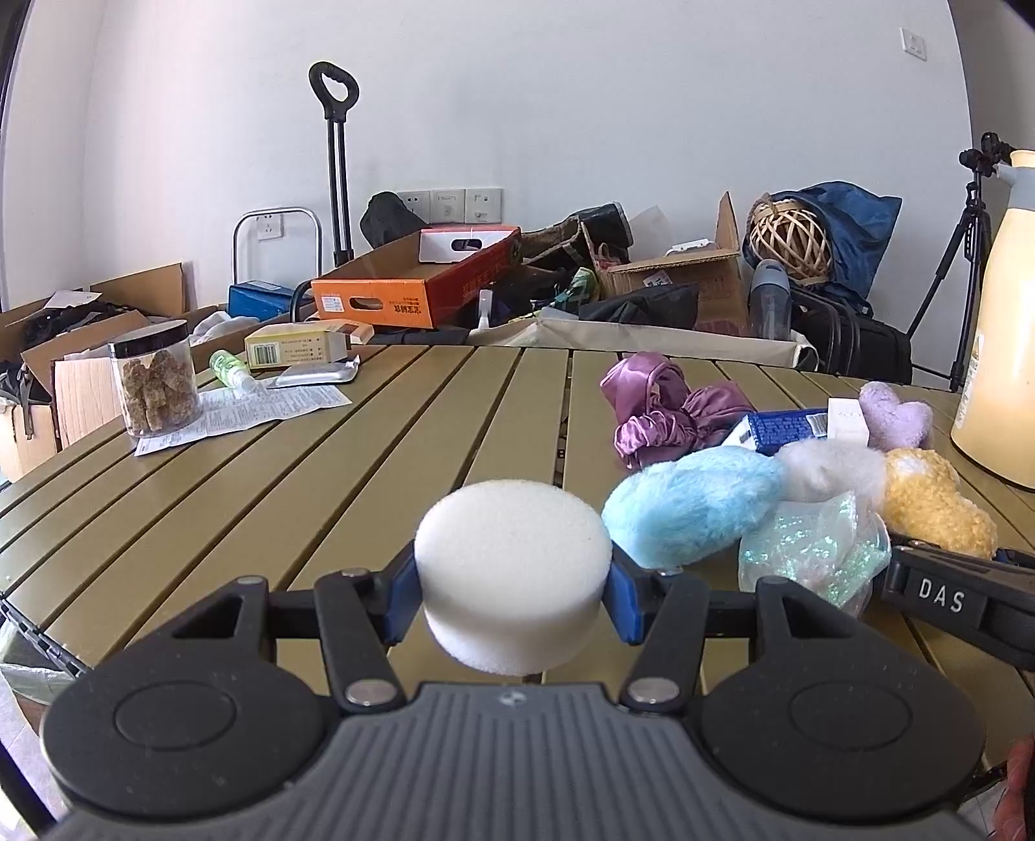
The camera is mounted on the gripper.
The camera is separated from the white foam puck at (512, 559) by 121 millimeters.
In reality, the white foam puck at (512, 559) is 49 millimeters wide.
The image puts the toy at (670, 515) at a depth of 182 millimeters.
